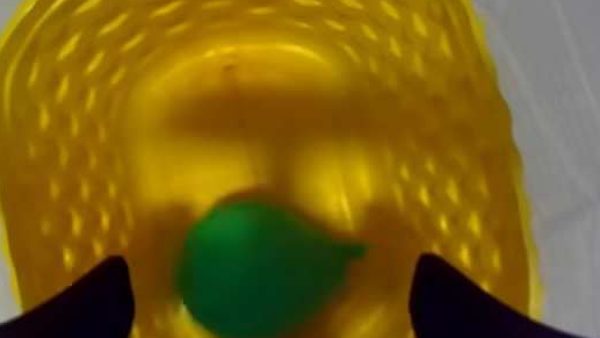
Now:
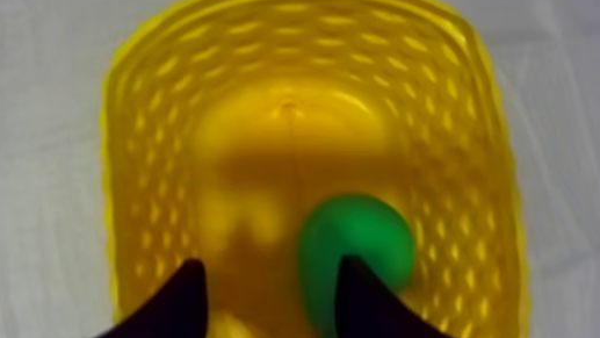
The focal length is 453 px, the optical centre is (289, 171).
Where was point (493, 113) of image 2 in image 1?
[475, 52]
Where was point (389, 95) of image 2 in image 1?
[346, 40]
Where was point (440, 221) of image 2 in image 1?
[422, 186]
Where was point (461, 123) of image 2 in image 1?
[434, 65]
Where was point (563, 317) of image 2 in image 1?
[572, 275]
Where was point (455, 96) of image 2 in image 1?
[425, 34]
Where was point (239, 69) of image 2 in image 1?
[163, 33]
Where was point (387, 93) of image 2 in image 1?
[343, 38]
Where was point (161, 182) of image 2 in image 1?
[86, 183]
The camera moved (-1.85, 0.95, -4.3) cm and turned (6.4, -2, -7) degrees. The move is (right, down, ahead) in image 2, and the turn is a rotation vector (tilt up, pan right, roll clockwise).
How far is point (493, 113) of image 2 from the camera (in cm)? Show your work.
Same point in image 1: (475, 52)
Lens distortion: too large to triangulate
Estimated depth: about 19.3 cm
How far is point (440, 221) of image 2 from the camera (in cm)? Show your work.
Same point in image 1: (422, 186)
Lens distortion: too large to triangulate
Estimated depth: about 24.6 cm
